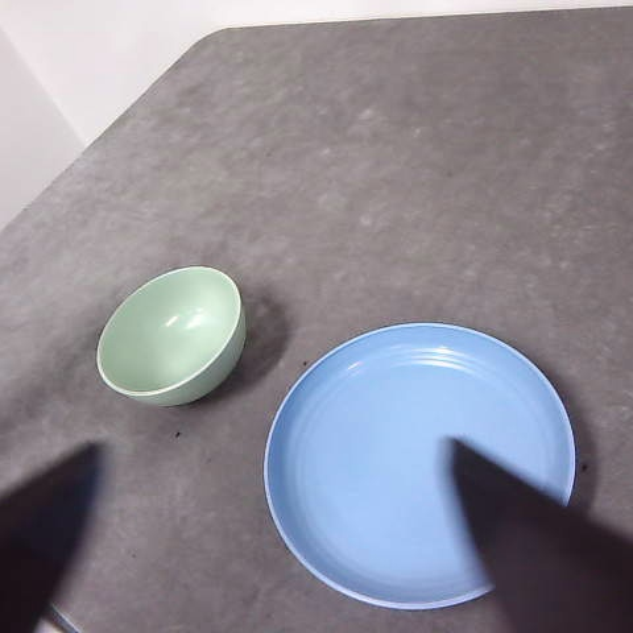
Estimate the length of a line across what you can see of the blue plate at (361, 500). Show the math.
True size ≈ 19.6 cm
Opposite edges: (315, 574), (512, 350)
Size in pixels = √((512 − 315)² + (574 − 350)²) = 298 px
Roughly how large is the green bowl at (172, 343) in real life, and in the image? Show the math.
True size ≈ 13.4 cm
Opposite edges: (121, 392), (233, 280)
Size in pixels = √((233 − 121)² + (392 − 280)²) = 158 px
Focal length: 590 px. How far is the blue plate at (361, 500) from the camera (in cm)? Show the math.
Depth = focal length × true size / size in pixels = 590 × 19.6 / 298 = 38.8 cm
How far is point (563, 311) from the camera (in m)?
0.438
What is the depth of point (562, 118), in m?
0.567
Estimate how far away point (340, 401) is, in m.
0.448
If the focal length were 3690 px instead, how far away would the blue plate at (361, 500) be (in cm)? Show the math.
Depth = focal length × true size / size in pixels = 3690 × 19.6 / 298 = 242.7 cm
